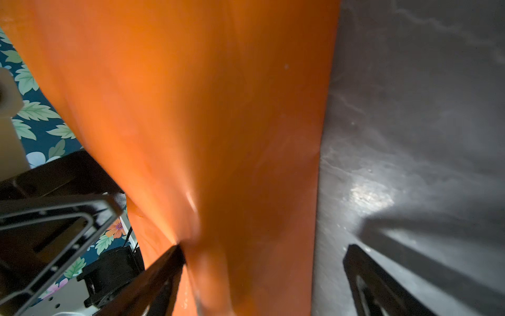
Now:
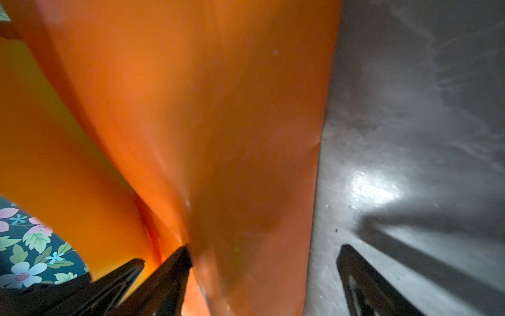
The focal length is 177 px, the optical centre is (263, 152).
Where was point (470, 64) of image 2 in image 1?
out of view
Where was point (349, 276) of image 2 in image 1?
on the gripper
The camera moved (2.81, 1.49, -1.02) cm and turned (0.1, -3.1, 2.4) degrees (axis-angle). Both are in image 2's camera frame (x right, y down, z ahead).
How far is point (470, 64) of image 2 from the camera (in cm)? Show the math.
Match in image 1: out of view, so can't triangulate
Depth by eye ≈ 5.5 cm
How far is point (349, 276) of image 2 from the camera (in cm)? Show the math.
Match in image 1: it moves with the camera, so can't triangulate
Depth by eye ≈ 8.4 cm
